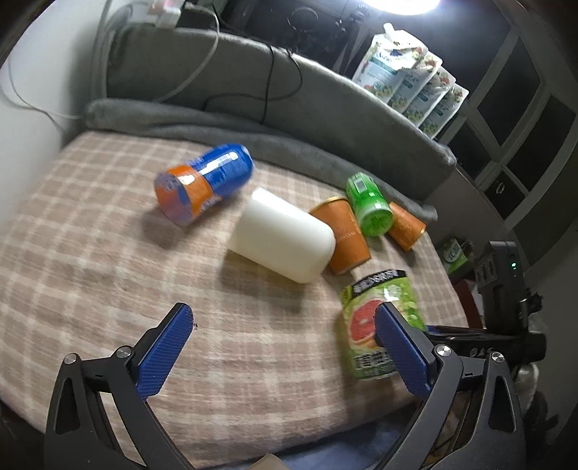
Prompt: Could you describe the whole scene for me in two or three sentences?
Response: Several colourful cup-like objects are lying or standing on a wood-patterned surface, with a padded grey edge and some cables behind them. Patterned packets sit at the upper right, and a black device is at the right side. Two dark gripper fingers with blue pads reach in from the bottom.

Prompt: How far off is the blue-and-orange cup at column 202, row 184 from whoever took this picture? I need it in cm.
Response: about 20.7 cm

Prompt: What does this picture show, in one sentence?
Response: It shows a gripper's view of a wood-patterned surface scattered with colourful cup-like objects.

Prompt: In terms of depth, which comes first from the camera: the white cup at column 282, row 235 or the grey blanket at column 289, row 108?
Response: the white cup

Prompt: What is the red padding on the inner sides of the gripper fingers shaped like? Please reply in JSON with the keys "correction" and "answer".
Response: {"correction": "The padding is blue, not red.", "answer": "The pads look like rounded, slanted blocks."}

